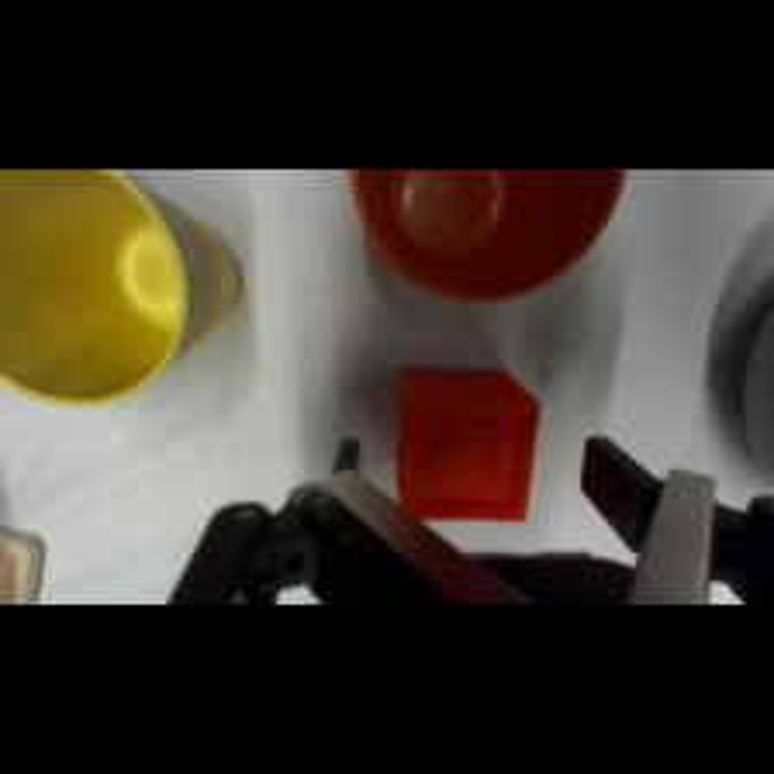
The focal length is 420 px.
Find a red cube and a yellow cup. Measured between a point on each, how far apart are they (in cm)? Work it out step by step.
Red cube: pixel (468, 444), depth ≈ 17.7 cm
Yellow cup: pixel (95, 285), depth ≈ 18.6 cm
Offset across the image ≈ 17.9 cm
Depth offset = 18.6 - 17.7 = 0.9 cm
Straight-line distance = √(offset across the image² + depth offset²) = √(17.9² + 0.9²) = 17.9 cm
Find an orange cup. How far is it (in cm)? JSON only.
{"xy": [485, 222], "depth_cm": 19.5}
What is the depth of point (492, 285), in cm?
14.3
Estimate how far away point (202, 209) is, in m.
0.195
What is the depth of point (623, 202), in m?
0.195
